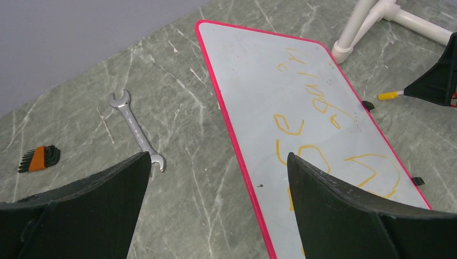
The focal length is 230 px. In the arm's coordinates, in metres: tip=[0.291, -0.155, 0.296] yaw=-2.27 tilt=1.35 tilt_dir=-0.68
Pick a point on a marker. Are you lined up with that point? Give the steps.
Marker: at (387, 95)
Spot straight below the gripper: (237, 214)
Error right in the image ≈ 0.291 m
Error up in the image ≈ 0.211 m
Image right, in the arm's axes = (cos(yaw), sin(yaw)) = (cos(-2.27), sin(-2.27)) = (-0.644, -0.765)
Image up, in the arm's axes = (-sin(yaw), cos(yaw)) = (0.765, -0.644)
Move = error right · image right + error up · image up = 0.291 · (-0.644, -0.765) + 0.211 · (0.765, -0.644) = (-0.026, -0.358) m
Target = tip + move = (0.291, -0.155) + (-0.026, -0.358) = (0.265, -0.513) m
Length of the move = √((-0.026)² + (-0.358)²) = 0.359 m
Lined up (within 0.02 m)? 0.359 ≥ 0.02, so no
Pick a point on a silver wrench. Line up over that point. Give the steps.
Silver wrench: at (121, 103)
Spot straight below the gripper: (237, 214)
Error right in the image ≈ -0.250 m
Error up in the image ≈ 0.226 m
Image right, in the arm's axes = (cos(yaw), sin(yaw)) = (cos(-2.27), sin(-2.27)) = (-0.644, -0.765)
Image up, in the arm's axes = (-sin(yaw), cos(yaw)) = (0.765, -0.644)
Move = error right · image right + error up · image up = -0.250 · (-0.644, -0.765) + 0.226 · (0.765, -0.644) = (0.334, 0.046) m
Target = tip + move = (0.291, -0.155) + (0.334, 0.046) = (0.625, -0.109) m
Length of the move = √(0.334² + 0.046²) = 0.337 m
Lined up before moving (within 0.02 m)? 0.337 ≥ 0.02, so no
